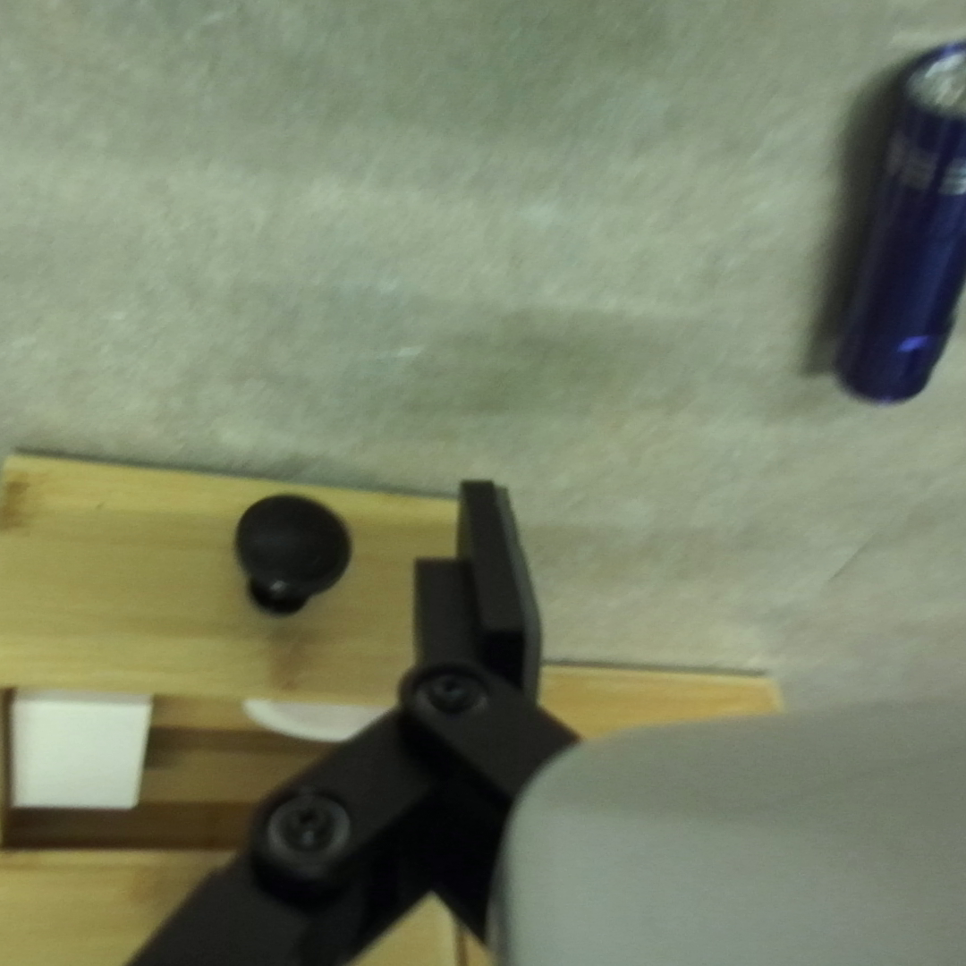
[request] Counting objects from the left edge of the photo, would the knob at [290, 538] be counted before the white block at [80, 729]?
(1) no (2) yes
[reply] 1
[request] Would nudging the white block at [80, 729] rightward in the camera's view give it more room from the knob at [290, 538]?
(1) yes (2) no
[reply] 2
